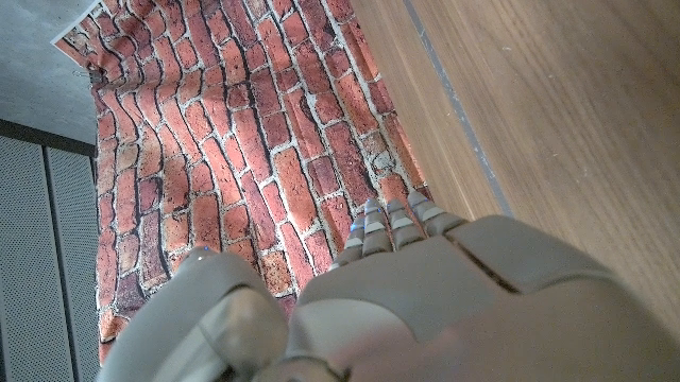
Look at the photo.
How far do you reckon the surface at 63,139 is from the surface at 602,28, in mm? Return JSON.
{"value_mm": 1955}
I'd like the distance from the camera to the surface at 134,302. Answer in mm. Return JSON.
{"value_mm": 553}
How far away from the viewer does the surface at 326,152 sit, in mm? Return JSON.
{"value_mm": 556}
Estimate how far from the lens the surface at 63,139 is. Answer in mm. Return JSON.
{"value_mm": 1256}
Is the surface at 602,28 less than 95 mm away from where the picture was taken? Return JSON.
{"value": false}
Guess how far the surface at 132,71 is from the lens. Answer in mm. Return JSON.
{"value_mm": 819}
